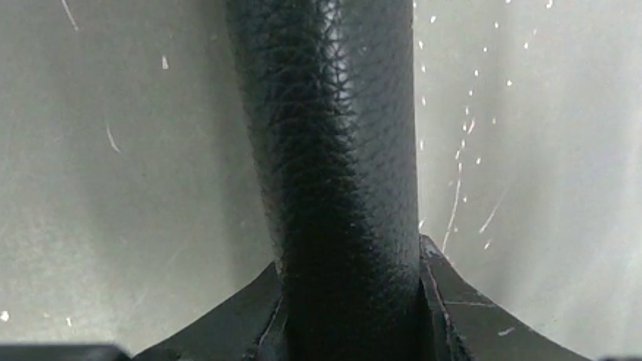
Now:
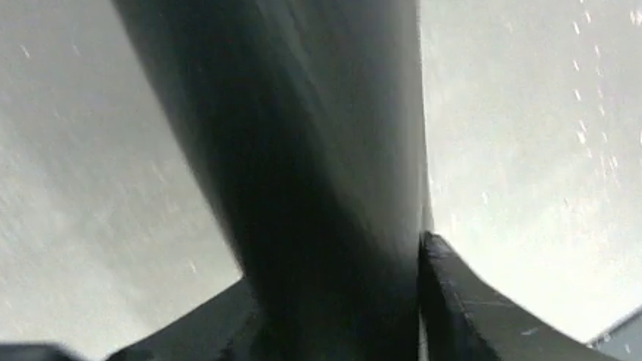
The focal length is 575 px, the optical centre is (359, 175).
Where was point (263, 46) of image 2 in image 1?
moved
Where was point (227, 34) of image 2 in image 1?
moved
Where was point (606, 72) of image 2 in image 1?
hidden
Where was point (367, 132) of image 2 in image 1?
moved
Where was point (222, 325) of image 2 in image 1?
on the gripper
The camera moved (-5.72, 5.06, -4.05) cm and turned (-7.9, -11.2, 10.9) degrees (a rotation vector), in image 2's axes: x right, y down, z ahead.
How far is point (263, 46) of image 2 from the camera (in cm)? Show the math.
In image 1: it moved, so can't triangulate
Depth ≈ 8.0 cm
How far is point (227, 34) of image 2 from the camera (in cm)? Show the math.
In image 1: it moved, so can't triangulate
Depth ≈ 7.9 cm
